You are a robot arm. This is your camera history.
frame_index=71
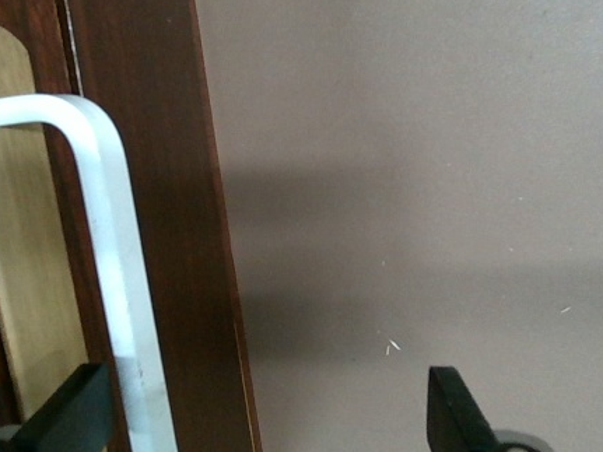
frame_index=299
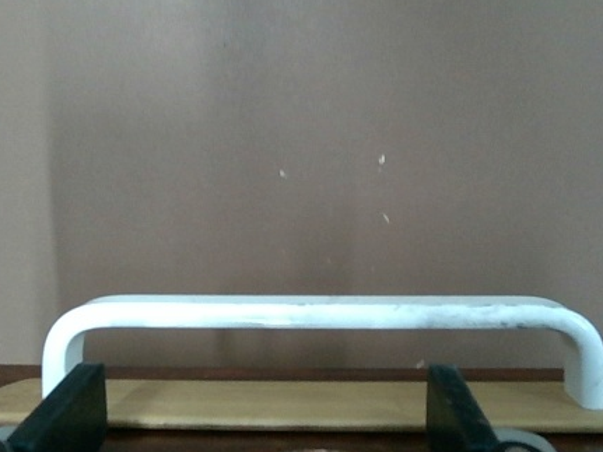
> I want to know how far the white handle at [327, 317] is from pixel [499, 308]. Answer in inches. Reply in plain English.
My estimate is 2.1in.
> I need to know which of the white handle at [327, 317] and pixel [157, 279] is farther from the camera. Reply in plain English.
Farther: pixel [157, 279]
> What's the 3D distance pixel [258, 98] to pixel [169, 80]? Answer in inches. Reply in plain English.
Just about 1.9in.
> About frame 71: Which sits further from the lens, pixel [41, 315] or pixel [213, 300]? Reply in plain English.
Pixel [213, 300], by depth.
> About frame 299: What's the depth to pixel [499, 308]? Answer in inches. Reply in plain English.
Estimated at 6.7in.
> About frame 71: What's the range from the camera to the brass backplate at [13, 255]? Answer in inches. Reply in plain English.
Close to 5.8in.
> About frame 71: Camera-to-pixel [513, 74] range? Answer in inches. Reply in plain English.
Looks like 9.9in.
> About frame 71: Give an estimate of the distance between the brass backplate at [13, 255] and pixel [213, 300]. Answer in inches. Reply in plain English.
It comes to 5.6in.
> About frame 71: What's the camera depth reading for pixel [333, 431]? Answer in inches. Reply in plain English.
12.6in or so.
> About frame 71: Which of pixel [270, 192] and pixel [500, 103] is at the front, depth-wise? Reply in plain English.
I'd say pixel [500, 103].
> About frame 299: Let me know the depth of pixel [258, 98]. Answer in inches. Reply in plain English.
11.5in or so.
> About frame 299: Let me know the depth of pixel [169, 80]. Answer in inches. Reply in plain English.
It's 11.5in away.
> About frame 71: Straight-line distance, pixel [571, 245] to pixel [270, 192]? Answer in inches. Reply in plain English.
Close to 6.0in.
